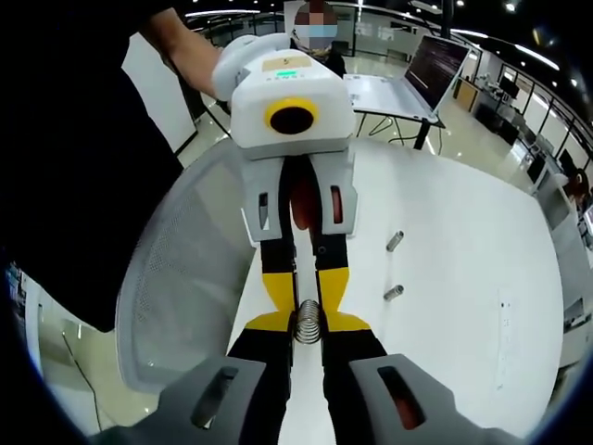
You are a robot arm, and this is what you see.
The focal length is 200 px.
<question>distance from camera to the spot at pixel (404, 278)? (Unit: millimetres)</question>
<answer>320 mm.</answer>
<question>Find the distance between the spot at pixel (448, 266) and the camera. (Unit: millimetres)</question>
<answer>323 mm.</answer>
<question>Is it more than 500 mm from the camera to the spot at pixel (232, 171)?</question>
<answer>No.</answer>
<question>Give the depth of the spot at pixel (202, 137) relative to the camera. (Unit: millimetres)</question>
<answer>2035 mm.</answer>
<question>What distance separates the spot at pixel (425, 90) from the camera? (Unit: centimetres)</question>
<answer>38 cm.</answer>
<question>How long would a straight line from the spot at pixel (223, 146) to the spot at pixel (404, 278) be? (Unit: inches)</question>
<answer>16 in.</answer>
